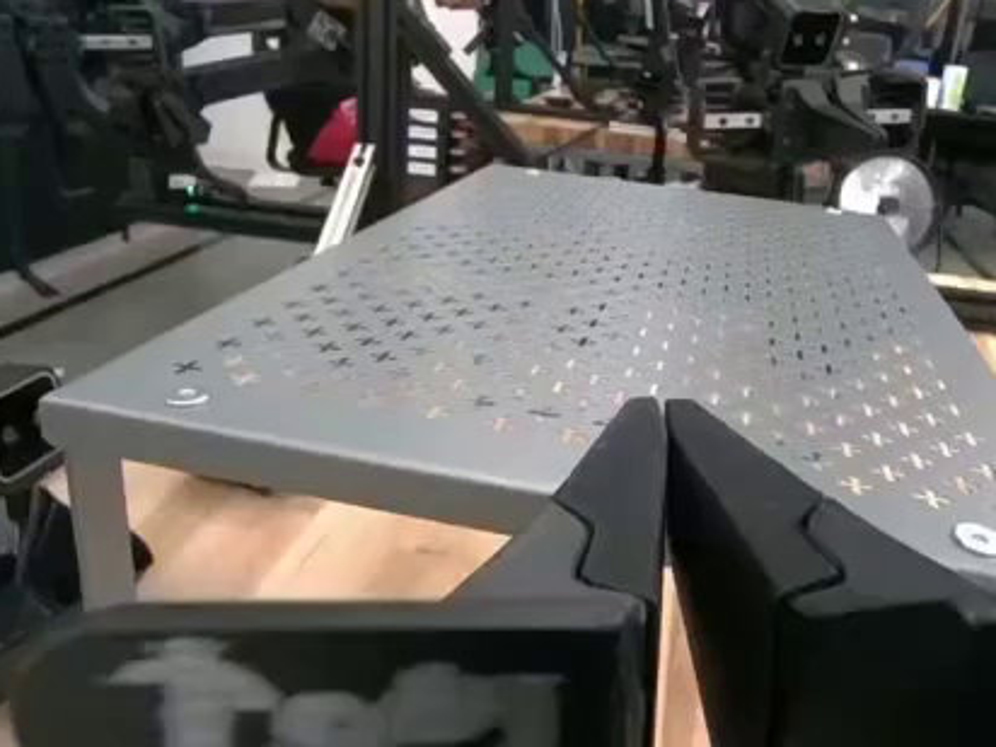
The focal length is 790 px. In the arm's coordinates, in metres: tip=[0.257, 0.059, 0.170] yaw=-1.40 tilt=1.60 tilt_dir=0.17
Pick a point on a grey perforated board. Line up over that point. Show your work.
Grey perforated board: pixel (407, 380)
Spot straight below the gripper: (663, 654)
Offset right in the picture ≈ -0.059 m
Offset up in the picture ≈ 0.082 m
Picture right, in the arm's axes = (cos(yaw), sin(yaw)) = (cos(-1.40), sin(-1.40)) = (0.170, -0.985)
Picture up, in the arm's axes = (-sin(yaw), cos(yaw)) = (0.985, 0.170)
Move = offset right × picture right + offset up × picture up = -0.059 × (0.170, -0.985) + 0.082 × (0.985, 0.170) = (0.071, 0.072) m
Target = tip + move = (0.257, 0.059) + (0.071, 0.072) = (0.328, 0.131) m
Distance to move = √(0.071² + 0.072²) = 0.101 m
Lined up before the move (within 0.02 m)? 0.101 ≥ 0.02, so no
